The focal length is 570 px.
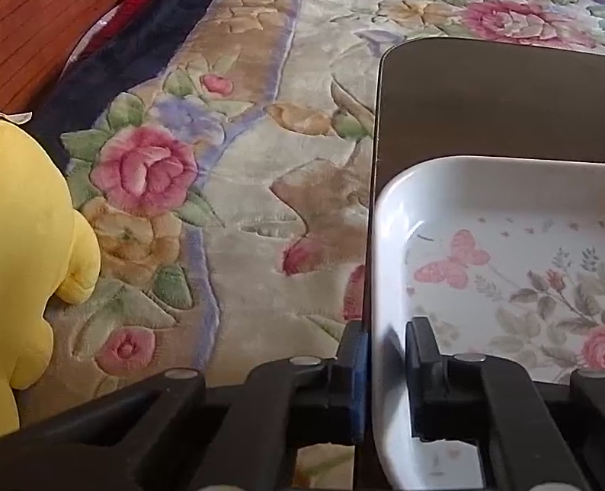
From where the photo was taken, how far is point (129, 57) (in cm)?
74.3

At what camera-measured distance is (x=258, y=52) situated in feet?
2.675

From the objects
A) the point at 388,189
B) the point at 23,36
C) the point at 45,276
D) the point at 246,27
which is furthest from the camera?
the point at 246,27

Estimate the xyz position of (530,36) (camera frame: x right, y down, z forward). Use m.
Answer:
(0.420, -0.392, 0.949)

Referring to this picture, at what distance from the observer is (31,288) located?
1.377 feet

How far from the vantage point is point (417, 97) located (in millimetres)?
284

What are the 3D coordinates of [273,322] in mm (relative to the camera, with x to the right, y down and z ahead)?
(-26, 68, 504)

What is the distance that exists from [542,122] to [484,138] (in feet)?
0.123

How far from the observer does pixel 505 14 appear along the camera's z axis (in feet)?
3.323

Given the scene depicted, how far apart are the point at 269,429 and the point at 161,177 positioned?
53.9cm

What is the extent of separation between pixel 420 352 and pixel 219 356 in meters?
0.382

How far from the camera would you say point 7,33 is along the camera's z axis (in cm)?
60.1

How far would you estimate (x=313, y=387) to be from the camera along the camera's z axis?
0.332ft

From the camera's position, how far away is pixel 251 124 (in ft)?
2.262

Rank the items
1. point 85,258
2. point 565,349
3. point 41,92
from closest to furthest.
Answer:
1. point 565,349
2. point 85,258
3. point 41,92

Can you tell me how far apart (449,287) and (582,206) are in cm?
6.9

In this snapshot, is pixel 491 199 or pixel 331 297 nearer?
pixel 491 199

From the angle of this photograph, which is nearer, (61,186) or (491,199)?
(491,199)

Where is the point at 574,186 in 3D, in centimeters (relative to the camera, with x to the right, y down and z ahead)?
(10.5, -2.2, 20.2)

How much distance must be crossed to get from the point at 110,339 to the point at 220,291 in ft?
0.370

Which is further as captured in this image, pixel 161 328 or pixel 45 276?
pixel 161 328

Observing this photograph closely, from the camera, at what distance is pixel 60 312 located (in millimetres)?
494

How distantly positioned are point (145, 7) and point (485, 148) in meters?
0.769
